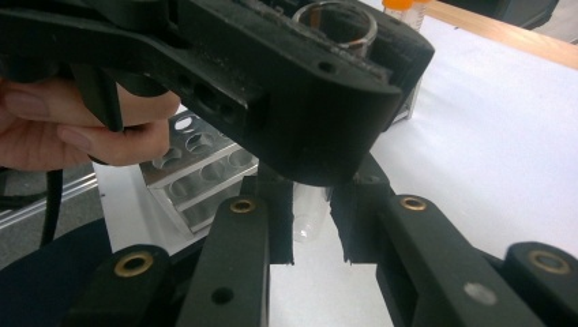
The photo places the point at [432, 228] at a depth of 0.066 m.
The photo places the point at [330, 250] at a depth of 0.218 m.
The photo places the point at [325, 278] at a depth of 0.204 m.
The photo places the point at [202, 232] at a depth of 0.236 m.
